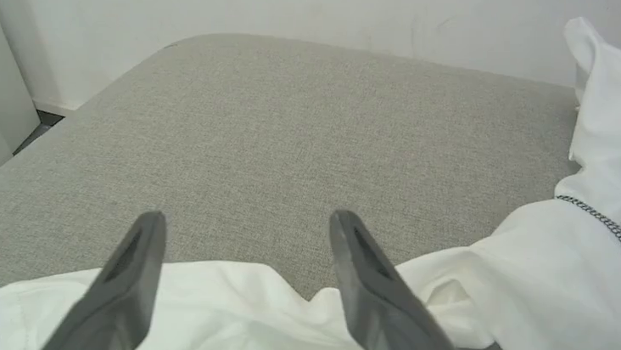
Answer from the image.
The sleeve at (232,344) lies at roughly 16.8 centimeters from the camera.
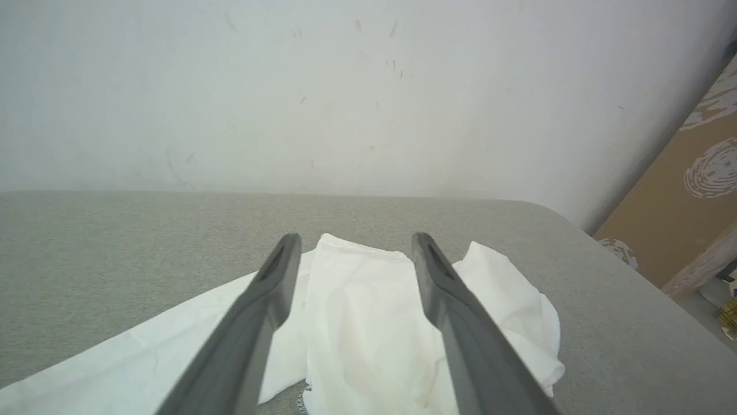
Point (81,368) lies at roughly 19.1 centimeters from the camera.
